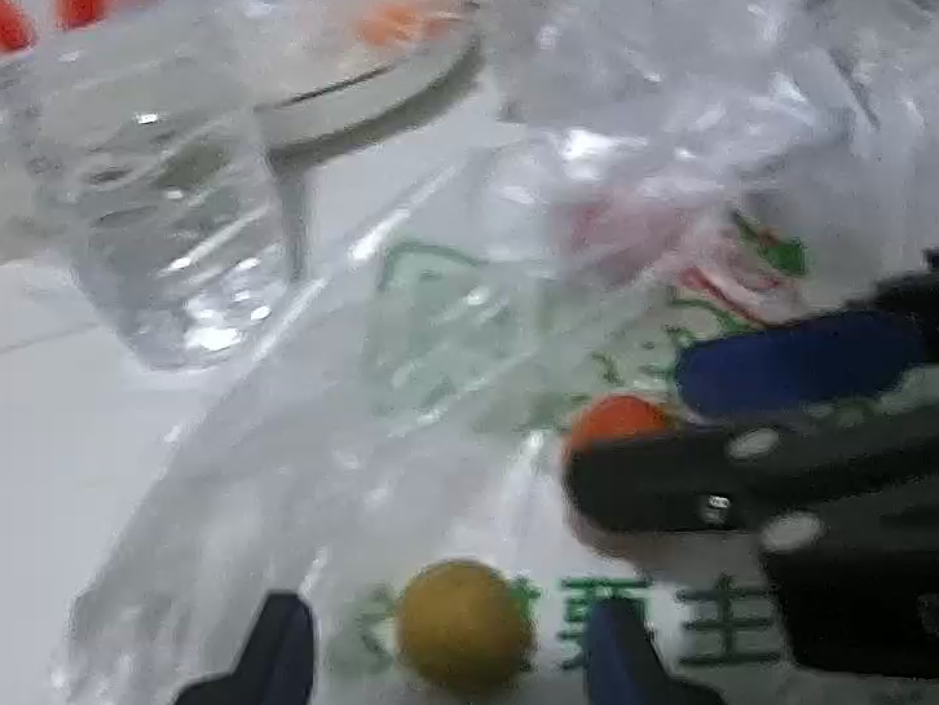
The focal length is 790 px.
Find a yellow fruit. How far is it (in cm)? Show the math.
Pixel: (464, 626)
Endpoints: (389, 630), (534, 630)
Span in the image = 534 - 389 = 145 px
Physical span ≈ 2.7 cm
Distance from the camera = focal length · physical span / span in the image = 790 · 2.7 / 145 = 14.7 cm
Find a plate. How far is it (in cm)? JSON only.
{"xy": [377, 97], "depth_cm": 29.4}
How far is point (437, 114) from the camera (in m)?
0.323
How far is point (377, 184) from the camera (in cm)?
29.1
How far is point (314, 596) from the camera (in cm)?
15.9
